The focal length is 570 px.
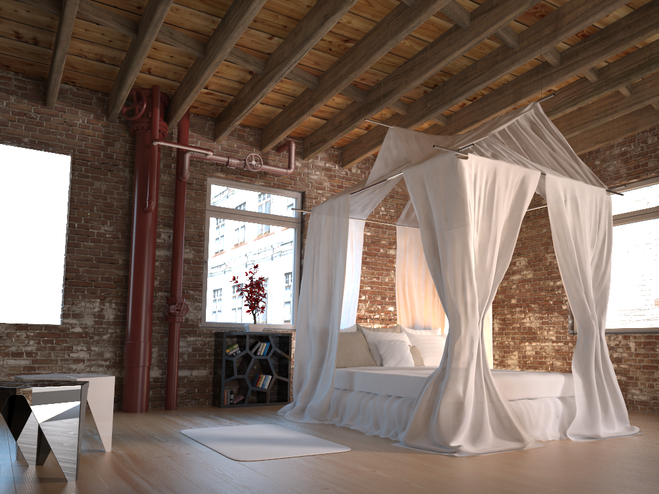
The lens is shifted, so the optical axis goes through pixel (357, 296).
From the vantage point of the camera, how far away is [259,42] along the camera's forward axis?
17.0ft

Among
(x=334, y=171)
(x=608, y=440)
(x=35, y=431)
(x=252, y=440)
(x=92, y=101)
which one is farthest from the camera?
(x=334, y=171)

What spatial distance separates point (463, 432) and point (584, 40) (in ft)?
12.5

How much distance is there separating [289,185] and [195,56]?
212 centimetres

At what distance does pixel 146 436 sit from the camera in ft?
14.2

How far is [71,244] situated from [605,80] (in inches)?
222

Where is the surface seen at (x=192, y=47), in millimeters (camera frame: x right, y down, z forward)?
(-1498, -2236, 5099)

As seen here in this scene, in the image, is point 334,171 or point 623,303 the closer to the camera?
point 623,303

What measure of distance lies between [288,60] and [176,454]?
3450 mm

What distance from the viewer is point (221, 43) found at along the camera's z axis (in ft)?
15.8

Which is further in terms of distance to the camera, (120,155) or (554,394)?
(120,155)

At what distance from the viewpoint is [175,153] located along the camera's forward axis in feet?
21.2

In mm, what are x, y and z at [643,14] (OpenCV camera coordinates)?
(2372, -2352, 4738)

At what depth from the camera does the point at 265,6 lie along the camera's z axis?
15.4 feet

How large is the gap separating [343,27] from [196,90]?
1562 mm

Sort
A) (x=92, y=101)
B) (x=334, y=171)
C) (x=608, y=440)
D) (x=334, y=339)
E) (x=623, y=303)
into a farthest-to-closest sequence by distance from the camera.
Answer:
(x=334, y=171), (x=623, y=303), (x=92, y=101), (x=334, y=339), (x=608, y=440)

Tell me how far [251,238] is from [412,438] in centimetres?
387

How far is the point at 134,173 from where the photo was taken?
6019mm

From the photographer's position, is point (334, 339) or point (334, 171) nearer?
point (334, 339)

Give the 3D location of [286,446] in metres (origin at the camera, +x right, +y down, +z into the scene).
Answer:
(-0.49, 1.03, 3.90)

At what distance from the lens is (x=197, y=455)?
3.60 metres

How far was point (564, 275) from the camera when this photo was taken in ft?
15.4

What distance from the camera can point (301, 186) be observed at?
24.0 ft
